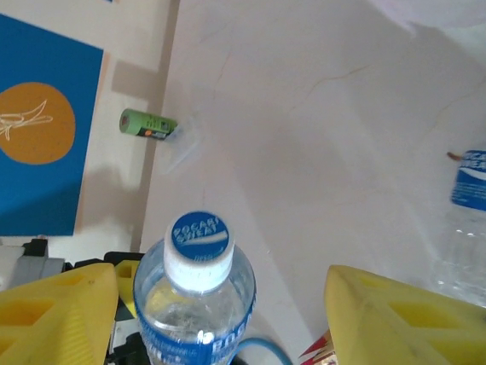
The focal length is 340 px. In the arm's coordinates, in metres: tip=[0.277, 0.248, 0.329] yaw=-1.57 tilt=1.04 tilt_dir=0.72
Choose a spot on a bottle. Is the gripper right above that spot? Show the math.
Bottle: at (194, 286)
Going straight down, the gripper lands at: (481, 254)
Offset right in the picture ≈ -0.044 m
Offset up in the picture ≈ -0.008 m
Picture right, in the arm's axes = (cos(yaw), sin(yaw)) = (cos(-1.57), sin(-1.57)) = (0.001, -1.000)
Picture up, in the arm's axes = (-sin(yaw), cos(yaw)) = (1.000, 0.001)
Move = offset right × picture right + offset up × picture up = -0.044 × (0.001, -1.000) + (-0.008) × (1.000, 0.001) = (-0.008, 0.044) m
New position = tip + move = (0.277, 0.248) + (-0.008, 0.044) = (0.269, 0.292) m
Distance to move = √((-0.008)² + 0.044²) = 0.045 m
Lined up (within 0.02 m)? 0.045 ≥ 0.02, so no
